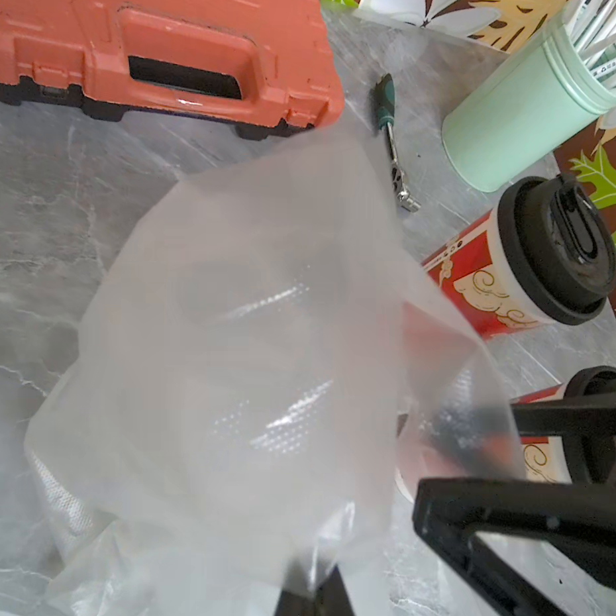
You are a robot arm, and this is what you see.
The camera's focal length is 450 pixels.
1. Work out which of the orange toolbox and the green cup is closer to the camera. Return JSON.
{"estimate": "orange toolbox"}
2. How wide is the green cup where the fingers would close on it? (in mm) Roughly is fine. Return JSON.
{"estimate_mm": 98}
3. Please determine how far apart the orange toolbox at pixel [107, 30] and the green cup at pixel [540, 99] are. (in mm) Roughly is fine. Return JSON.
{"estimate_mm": 388}
